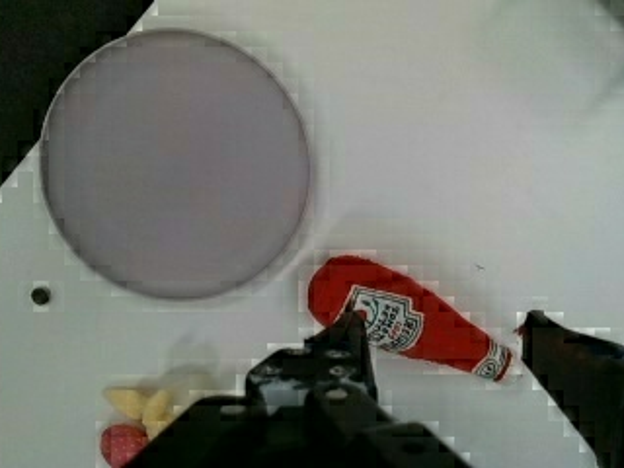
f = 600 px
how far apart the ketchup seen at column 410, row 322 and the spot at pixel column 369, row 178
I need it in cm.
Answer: about 13.9 centimetres
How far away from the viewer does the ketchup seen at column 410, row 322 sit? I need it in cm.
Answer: about 52.8 centimetres
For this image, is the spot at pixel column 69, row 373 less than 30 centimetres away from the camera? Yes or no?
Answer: no
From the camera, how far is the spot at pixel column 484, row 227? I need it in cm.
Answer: about 56.2 centimetres
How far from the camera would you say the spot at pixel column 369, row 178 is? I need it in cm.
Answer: about 56.2 centimetres
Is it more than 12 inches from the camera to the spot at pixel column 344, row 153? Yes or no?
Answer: yes
